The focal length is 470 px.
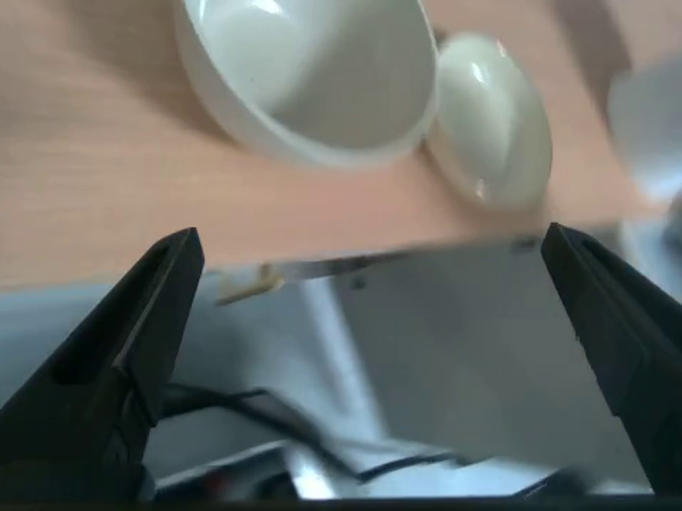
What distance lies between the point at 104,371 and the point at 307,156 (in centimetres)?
14.6

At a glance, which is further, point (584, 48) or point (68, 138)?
point (584, 48)

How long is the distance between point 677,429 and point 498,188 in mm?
314

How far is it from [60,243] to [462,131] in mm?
301

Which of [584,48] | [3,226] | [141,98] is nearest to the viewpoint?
[3,226]

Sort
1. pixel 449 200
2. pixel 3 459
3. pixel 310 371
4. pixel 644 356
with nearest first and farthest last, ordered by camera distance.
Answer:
pixel 3 459 → pixel 644 356 → pixel 449 200 → pixel 310 371

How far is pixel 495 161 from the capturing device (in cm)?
38.9

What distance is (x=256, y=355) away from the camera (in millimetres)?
1055

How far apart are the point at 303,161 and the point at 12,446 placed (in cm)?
16.6

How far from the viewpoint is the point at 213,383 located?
0.999 m

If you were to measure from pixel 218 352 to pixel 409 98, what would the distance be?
860mm

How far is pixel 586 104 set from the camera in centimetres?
51.3

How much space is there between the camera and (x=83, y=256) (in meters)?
0.201

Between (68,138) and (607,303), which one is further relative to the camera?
(68,138)

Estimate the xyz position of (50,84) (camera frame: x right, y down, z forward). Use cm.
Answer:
(-13.2, -7.8, 20.8)

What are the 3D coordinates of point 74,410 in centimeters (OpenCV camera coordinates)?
(-4.1, 2.4, 7.1)

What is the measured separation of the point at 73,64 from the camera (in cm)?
21.5

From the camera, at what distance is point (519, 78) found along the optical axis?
1.265 feet

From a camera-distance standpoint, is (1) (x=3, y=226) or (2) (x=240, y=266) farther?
(2) (x=240, y=266)

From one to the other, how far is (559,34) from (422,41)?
0.348m

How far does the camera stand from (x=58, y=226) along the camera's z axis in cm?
19.8

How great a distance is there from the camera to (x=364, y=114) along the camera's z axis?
0.879 feet

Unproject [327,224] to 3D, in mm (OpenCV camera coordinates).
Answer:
(-8, -19, 280)
